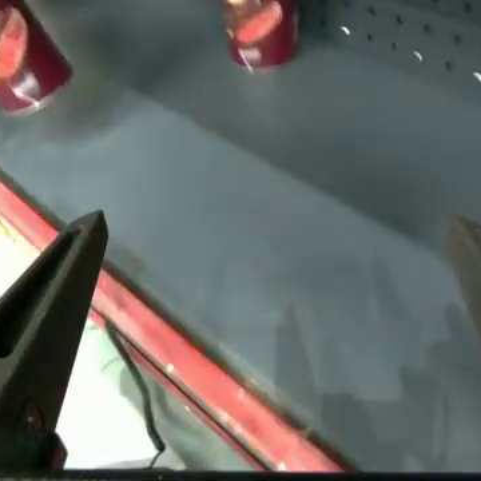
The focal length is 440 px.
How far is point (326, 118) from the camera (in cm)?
38.2
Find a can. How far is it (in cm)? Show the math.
Position in the image: (270, 39)
Edges: (227, 34), (297, 34)
Size in the image = 297 − 227 = 70 px
Real size ≈ 6.4 cm
Distance = focal length × real size / size in the image = 440 × 6.4 / 70 = 40.2 cm
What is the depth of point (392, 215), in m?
0.327
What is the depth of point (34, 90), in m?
0.350
